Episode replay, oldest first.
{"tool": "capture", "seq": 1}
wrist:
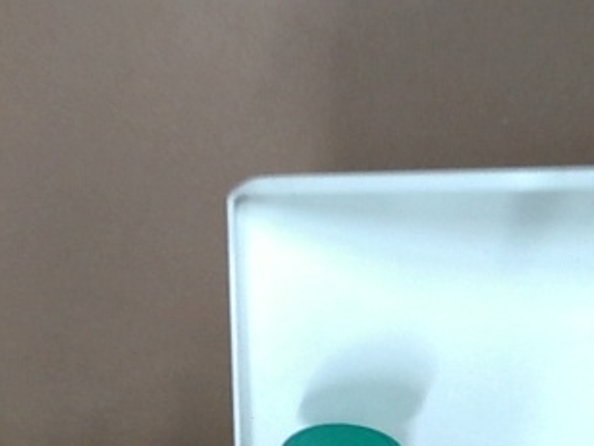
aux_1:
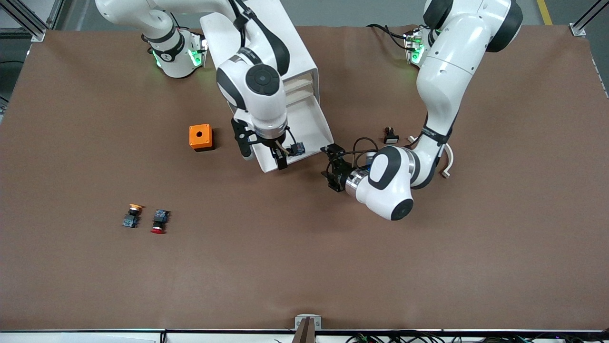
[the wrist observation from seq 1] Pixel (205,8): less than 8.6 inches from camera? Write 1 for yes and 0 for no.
0

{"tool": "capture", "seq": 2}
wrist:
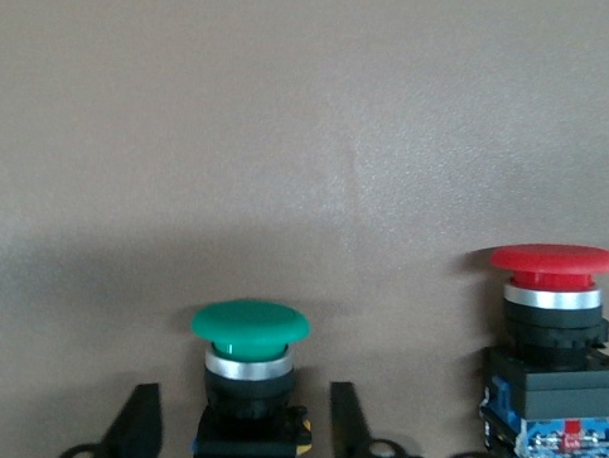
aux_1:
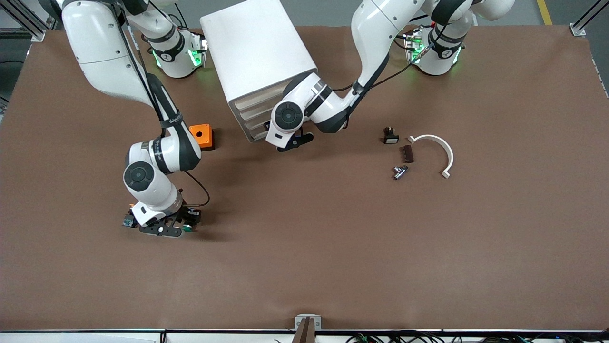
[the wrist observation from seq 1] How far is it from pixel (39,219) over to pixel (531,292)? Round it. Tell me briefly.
Just about 8 inches.

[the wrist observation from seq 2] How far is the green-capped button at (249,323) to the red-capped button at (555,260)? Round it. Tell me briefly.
It comes to 4 inches.

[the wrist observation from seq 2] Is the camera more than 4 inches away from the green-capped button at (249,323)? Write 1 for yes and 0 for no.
1

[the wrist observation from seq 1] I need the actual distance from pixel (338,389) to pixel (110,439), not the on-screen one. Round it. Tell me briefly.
Straight line: 6 inches.

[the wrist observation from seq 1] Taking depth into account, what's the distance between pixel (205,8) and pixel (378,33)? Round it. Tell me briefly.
That's roughly 3 inches.

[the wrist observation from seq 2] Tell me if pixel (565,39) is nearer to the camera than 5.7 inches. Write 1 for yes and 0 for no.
0

